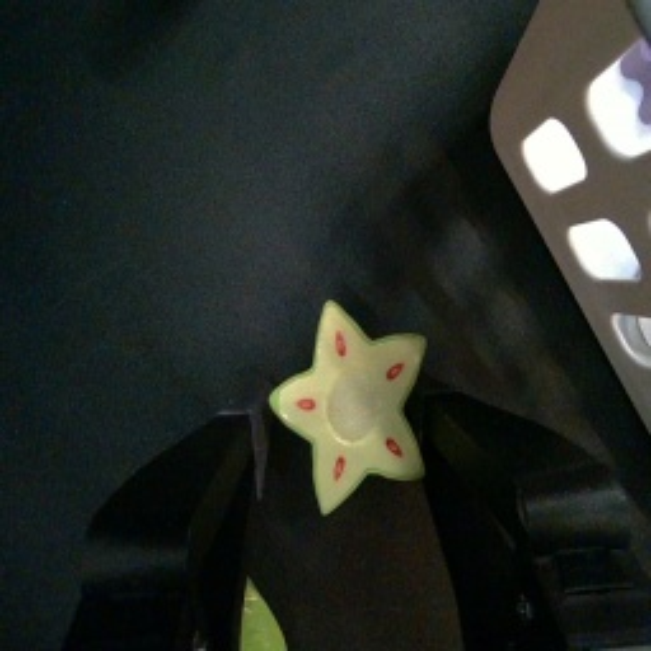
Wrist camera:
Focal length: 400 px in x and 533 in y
<question>Estimate the true distance between the spot at pixel (39, 153) and the spot at pixel (39, 75).</question>
<answer>About 2.0 cm.</answer>
<question>How far from the spot at pixel (77, 306) is the spot at pixel (146, 354)?</question>
<answer>About 2.7 cm.</answer>
<question>Tell me the distance from the camera to the spot at pixel (130, 382).</question>
<answer>About 13.8 cm.</answer>
<question>What distance separates the spot at pixel (461, 214) from the camera?</question>
<answer>About 13.5 cm.</answer>
<question>Now find how far the spot at pixel (130, 382) is from the spot at pixel (461, 214).</question>
<answer>About 12.2 cm.</answer>
